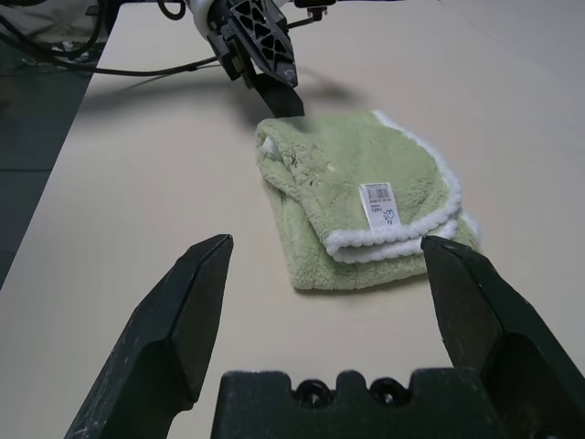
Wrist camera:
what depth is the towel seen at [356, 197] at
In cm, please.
roughly 24.9 cm
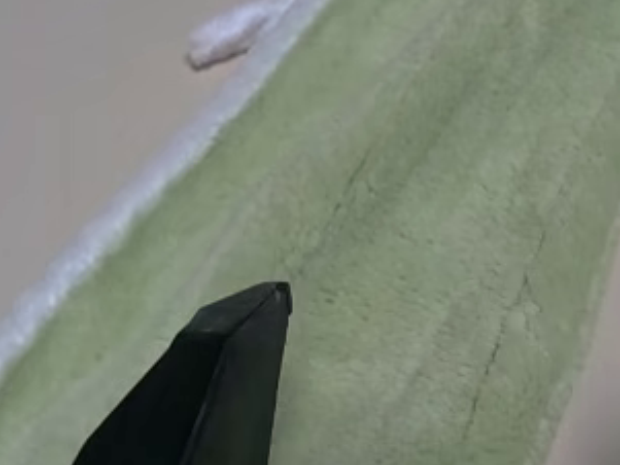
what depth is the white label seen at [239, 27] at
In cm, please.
roughly 26.0 cm
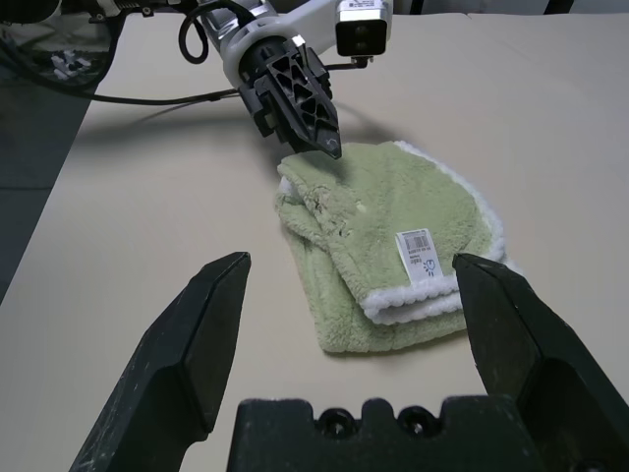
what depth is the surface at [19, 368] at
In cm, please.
roughly 18.4 cm
